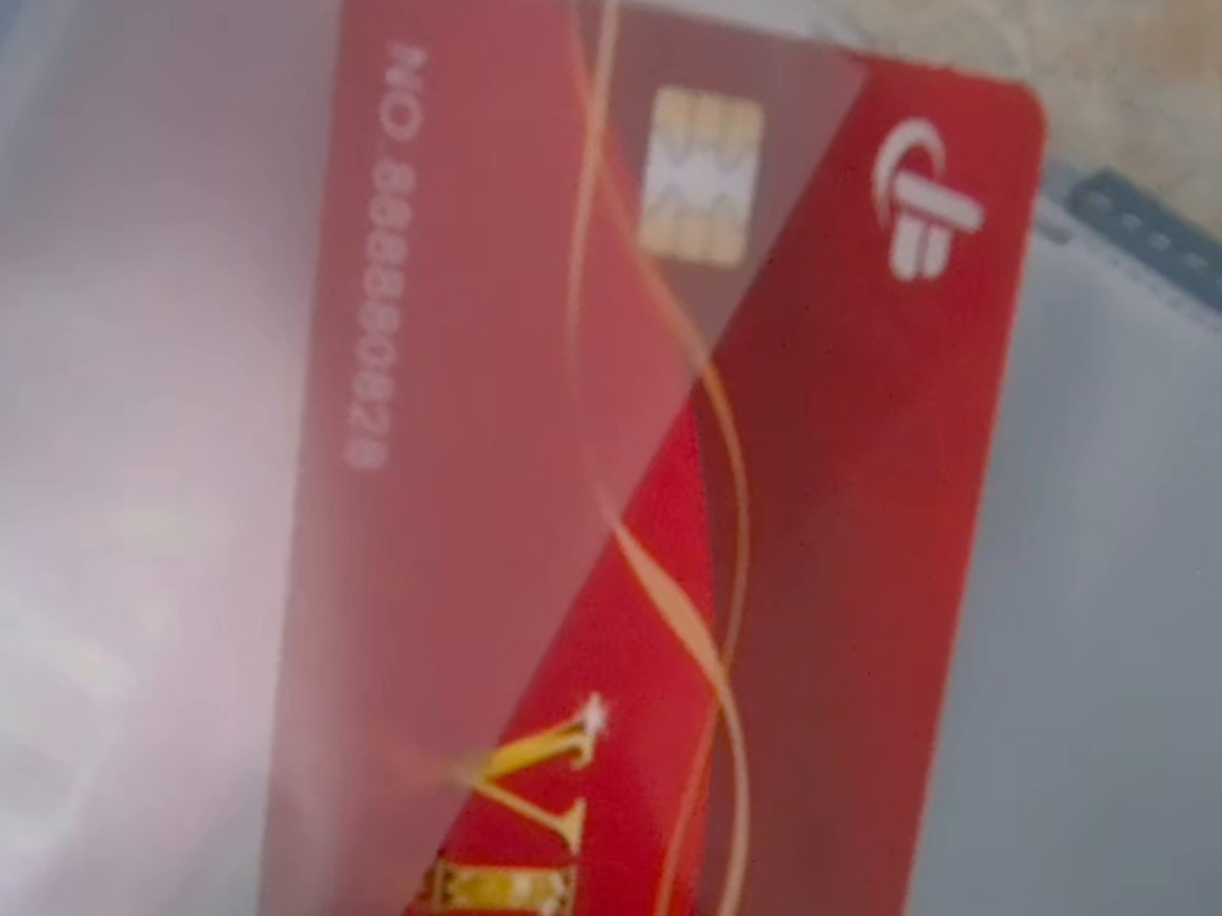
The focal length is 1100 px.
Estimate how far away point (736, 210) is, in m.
0.08
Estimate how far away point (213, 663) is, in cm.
8.6
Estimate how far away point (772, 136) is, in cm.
8.1
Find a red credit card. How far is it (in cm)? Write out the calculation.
Pixel: (679, 234)
Opposite edges: (295, 561), (954, 626)
Span in pixels = sqrt((954 - 295)^2 + (626 - 561)^2) = 662 px
Actual span ≈ 5.3 cm
Distance = focal length * actual span / span in pixels = 1100 * 5.3 / 662 = 8.8 cm
